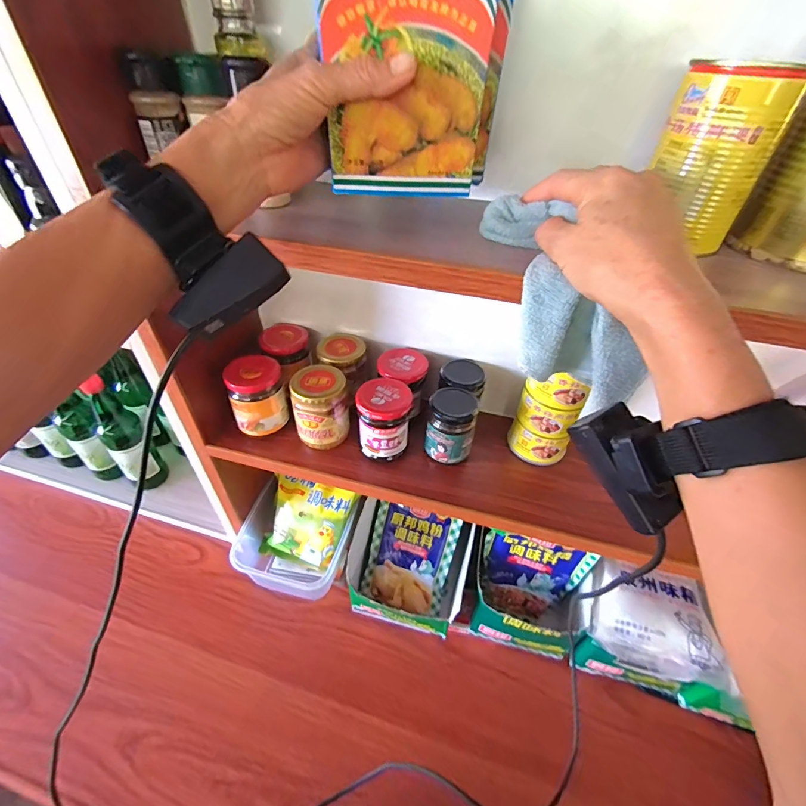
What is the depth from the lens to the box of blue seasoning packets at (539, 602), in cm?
55.8
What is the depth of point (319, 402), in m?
0.462
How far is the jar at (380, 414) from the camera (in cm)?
48.4
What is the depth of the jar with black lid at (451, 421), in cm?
47.7
